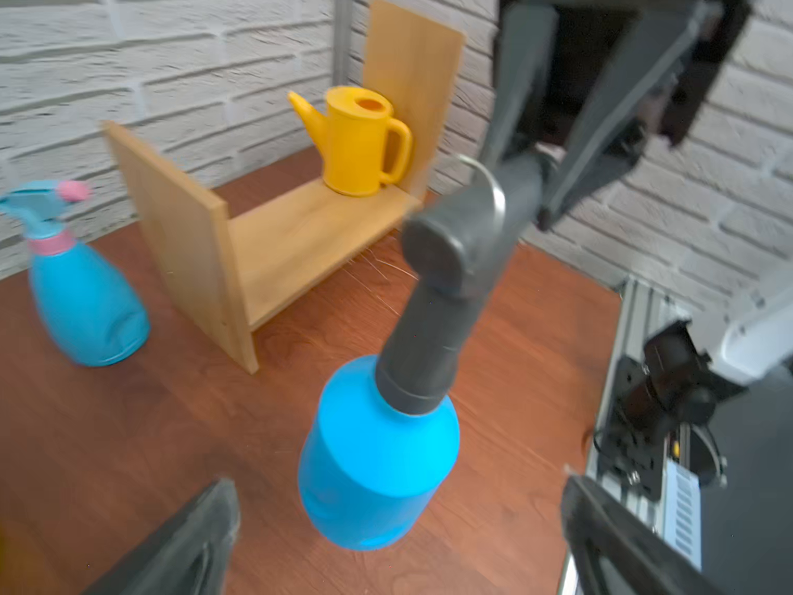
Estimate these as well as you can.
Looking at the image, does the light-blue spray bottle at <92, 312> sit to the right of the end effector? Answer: No.
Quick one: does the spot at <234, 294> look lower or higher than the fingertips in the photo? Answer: Higher.
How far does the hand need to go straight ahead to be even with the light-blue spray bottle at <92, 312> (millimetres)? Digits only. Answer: 240
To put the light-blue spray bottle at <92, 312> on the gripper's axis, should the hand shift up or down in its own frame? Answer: down
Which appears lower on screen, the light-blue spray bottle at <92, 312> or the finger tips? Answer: The finger tips.
